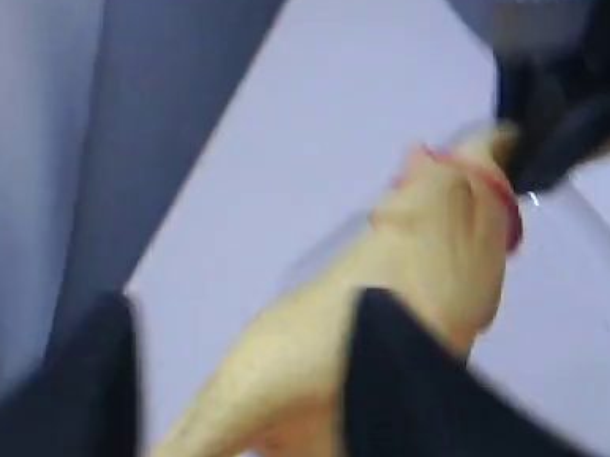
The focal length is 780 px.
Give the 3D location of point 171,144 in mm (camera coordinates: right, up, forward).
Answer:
(-169, 106, 971)

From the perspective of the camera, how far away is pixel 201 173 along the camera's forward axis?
0.738m

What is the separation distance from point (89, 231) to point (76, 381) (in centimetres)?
89.4

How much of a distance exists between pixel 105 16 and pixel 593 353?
61.1cm

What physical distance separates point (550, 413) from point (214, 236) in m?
0.330

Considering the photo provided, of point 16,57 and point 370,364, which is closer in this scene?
point 370,364

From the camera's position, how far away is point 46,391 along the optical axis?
8.4 centimetres

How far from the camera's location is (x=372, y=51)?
0.655 metres

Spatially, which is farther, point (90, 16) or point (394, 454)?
point (90, 16)

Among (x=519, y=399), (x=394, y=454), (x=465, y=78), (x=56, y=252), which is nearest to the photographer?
(x=394, y=454)

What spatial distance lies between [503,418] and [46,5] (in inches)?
31.48

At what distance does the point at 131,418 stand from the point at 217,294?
0.577m

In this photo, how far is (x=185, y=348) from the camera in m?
0.677

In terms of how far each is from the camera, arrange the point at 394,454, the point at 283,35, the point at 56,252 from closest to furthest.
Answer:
the point at 394,454, the point at 283,35, the point at 56,252

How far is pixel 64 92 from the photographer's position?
2.758 feet

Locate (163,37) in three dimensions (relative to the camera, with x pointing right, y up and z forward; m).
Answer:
(-0.167, 0.226, 0.898)

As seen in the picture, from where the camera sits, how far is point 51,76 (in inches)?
32.37

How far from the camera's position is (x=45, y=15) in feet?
2.582

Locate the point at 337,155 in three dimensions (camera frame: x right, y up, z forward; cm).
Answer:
(2.7, 6.0, 64.1)

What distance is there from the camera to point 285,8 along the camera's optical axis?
744 mm

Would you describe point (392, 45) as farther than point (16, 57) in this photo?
No

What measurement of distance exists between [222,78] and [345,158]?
396 millimetres

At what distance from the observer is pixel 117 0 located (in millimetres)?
838
